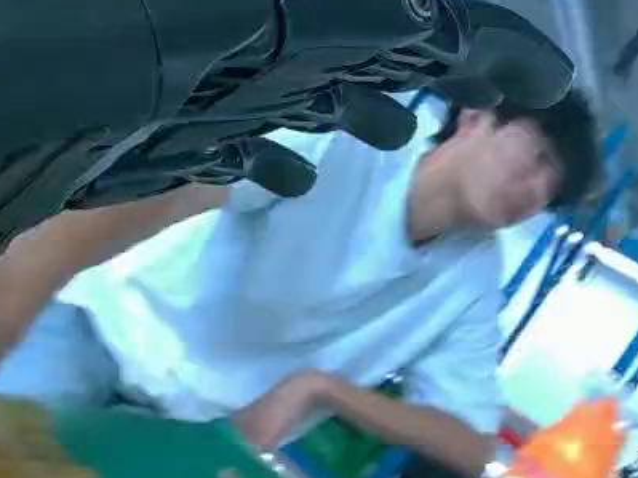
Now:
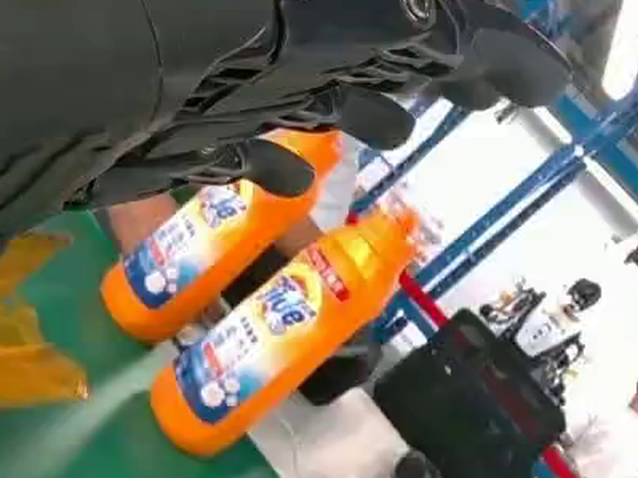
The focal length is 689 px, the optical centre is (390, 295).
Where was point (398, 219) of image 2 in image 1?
[599, 410]
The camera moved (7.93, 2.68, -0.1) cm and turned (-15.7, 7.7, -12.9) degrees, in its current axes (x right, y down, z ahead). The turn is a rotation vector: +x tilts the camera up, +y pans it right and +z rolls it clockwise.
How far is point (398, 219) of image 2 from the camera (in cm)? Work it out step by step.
Match in image 1: (599, 410)
Lens distortion: small
Without the rotation = (599, 410) rotated by (15.7, -7.7, 12.9) degrees = (491, 252)
Parallax in x = 491 - 398 = 93 px
Pixels from centre = 491 - 390 = 101 px
Depth = (focal length * move right - pixels from centre * move ahead) / parallax = (689 * 7.93 - 101 * (-0.1)) / 93 = (5463.77 - (-10.1)) / 93 = 5473.87 / 93 = 58.9 cm
